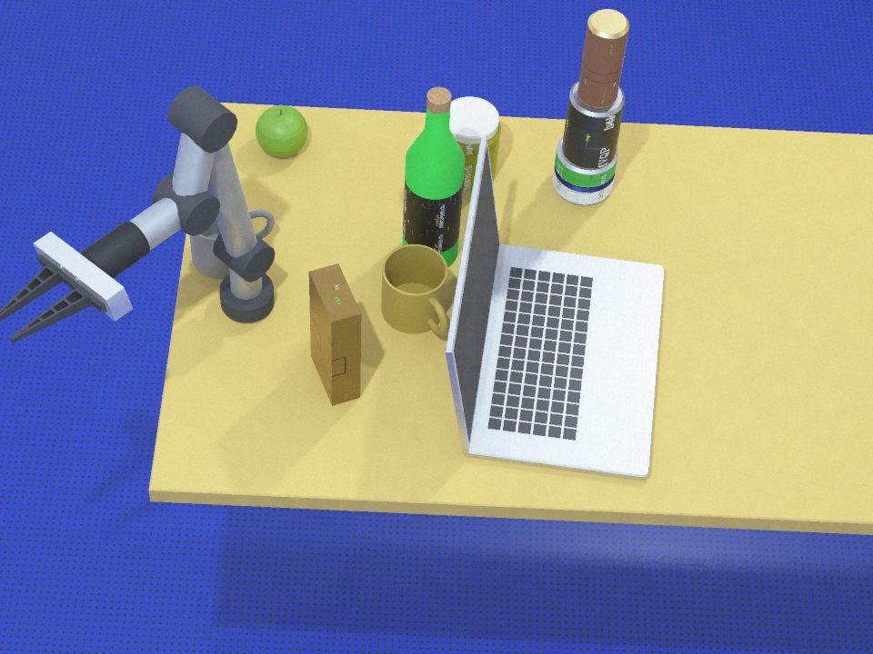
depth of the laptop at (552, 351)	2.4m
larger camera distance point (78, 204) or the box at (335, 333)	point (78, 204)
distance camera to the can at (591, 131)	2.4m
sensor-to-bottle at (435, 182) distance	2.3m
range to point (656, 52)	3.8m
point (454, 252) z-depth	2.4m
